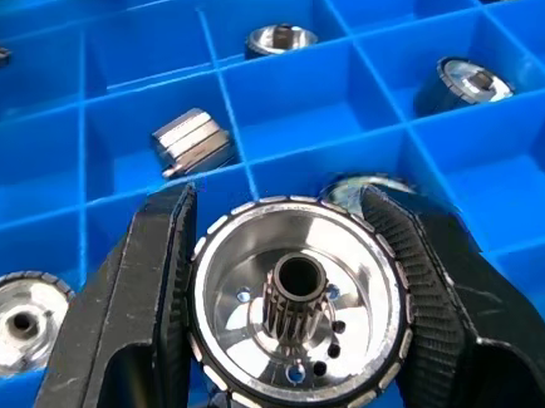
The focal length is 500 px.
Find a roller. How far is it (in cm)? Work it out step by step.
Location: (296, 322)
Opposite edges: (204, 369), (387, 251)
Span in the image = sqrt((387 - 204)**2 + (369 - 251)**2) = 218 px
Real span ~ 3.4 cm
Depth = focal length * real span / span in the image = 500 * 3.4 / 218 = 7.8 cm
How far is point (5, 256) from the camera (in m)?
0.17
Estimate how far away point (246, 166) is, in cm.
16.5
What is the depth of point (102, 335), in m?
0.06
